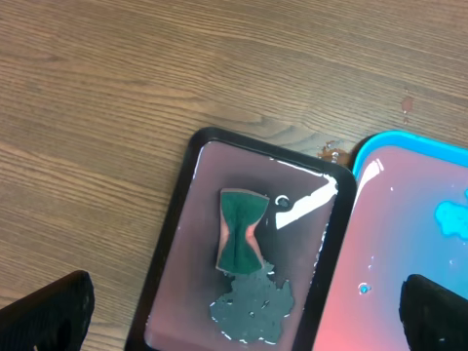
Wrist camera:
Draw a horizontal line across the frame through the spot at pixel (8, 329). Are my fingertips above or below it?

Above.

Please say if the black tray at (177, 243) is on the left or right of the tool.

Left.

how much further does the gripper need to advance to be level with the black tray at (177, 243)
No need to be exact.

Around 23 centimetres.

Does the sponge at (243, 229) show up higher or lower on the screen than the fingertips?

Higher.

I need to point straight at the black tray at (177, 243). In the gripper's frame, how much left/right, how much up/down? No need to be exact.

8 centimetres left and 16 centimetres down.

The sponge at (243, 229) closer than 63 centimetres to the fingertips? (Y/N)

Y.

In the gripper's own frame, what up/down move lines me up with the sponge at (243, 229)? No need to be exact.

13 centimetres down.

